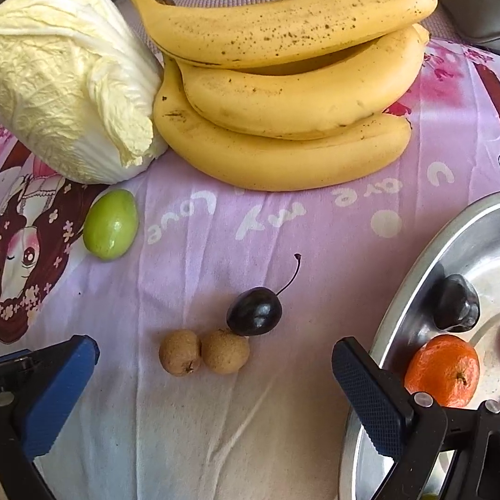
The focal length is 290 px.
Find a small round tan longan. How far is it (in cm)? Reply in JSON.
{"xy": [224, 351], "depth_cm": 13.7}
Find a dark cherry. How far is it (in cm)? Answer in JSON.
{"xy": [256, 311], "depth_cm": 13.7}
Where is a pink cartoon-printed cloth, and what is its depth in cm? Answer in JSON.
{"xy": [154, 450], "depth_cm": 14.7}
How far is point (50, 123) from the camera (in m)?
0.127
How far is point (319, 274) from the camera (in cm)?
14.9
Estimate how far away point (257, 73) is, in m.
0.138
